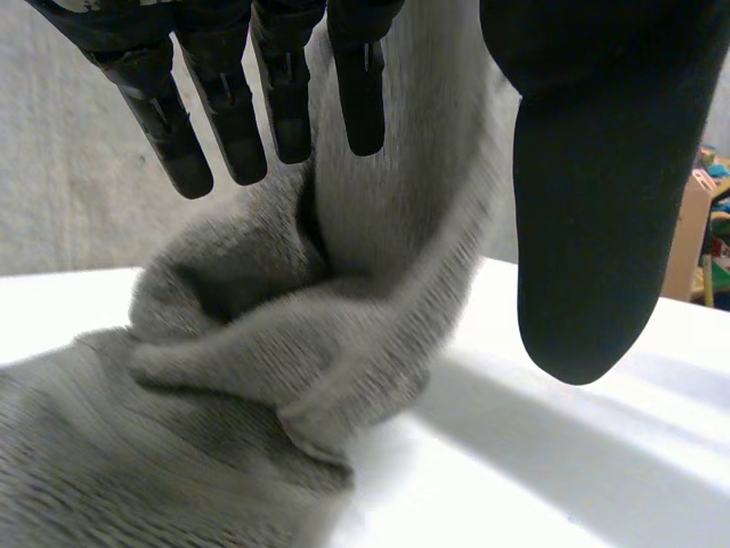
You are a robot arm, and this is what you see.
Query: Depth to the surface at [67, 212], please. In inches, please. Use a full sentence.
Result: The estimated depth of the surface at [67, 212] from the camera is 22.8 inches.
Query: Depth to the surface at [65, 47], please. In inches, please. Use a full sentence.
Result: The estimated depth of the surface at [65, 47] from the camera is 21.3 inches.
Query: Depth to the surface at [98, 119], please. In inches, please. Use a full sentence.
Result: The estimated depth of the surface at [98, 119] from the camera is 22.7 inches.
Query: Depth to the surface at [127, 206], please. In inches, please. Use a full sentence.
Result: The estimated depth of the surface at [127, 206] from the camera is 24.3 inches.
